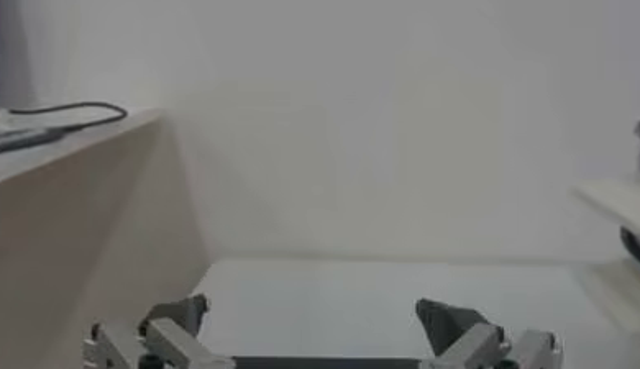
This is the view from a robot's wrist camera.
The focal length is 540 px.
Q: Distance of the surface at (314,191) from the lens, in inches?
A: 27.5
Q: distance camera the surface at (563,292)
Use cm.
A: 60.1
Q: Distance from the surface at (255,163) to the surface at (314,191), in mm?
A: 85
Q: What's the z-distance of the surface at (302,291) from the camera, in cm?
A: 62.5
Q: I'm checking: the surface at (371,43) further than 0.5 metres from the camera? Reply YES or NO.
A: YES
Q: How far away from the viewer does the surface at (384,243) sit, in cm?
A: 70.2
